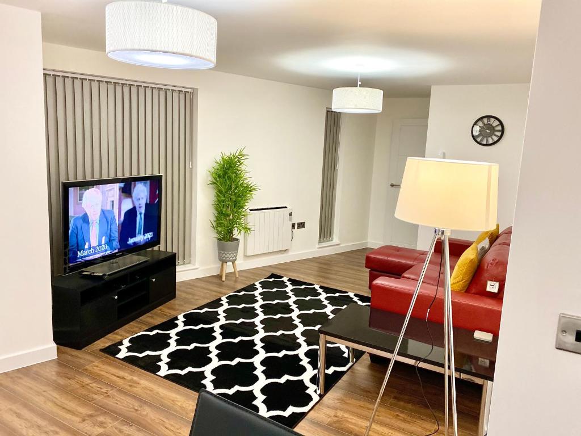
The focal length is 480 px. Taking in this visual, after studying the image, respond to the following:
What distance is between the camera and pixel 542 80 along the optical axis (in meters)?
1.28

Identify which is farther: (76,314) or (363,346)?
(76,314)

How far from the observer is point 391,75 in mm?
5254

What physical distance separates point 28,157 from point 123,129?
66.7 inches

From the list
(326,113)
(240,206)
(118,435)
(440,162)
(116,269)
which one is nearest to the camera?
(440,162)

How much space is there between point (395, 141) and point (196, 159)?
3.69 metres

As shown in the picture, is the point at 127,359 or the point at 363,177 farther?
the point at 363,177

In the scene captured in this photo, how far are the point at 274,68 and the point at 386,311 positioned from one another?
3055mm

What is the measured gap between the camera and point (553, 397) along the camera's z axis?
4.46 ft

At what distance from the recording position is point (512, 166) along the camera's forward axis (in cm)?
562

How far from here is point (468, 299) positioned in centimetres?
317

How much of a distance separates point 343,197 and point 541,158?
639 centimetres

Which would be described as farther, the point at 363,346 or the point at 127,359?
the point at 127,359

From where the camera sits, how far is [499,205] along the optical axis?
5730 mm

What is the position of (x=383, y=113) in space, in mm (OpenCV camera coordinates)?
(1542, -1740, 7988)

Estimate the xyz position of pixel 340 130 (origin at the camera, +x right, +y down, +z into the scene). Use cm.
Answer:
(78, -137, 750)

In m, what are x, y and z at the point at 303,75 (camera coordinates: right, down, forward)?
(0.16, -1.67, 5.61)

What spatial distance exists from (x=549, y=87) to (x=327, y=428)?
90.9 inches

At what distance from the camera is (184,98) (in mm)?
5500

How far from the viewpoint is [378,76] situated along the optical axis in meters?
5.34

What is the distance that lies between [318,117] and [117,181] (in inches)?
139

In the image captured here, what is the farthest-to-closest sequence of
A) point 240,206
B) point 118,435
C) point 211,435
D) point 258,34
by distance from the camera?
point 240,206 → point 258,34 → point 118,435 → point 211,435

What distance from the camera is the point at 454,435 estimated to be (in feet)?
7.49
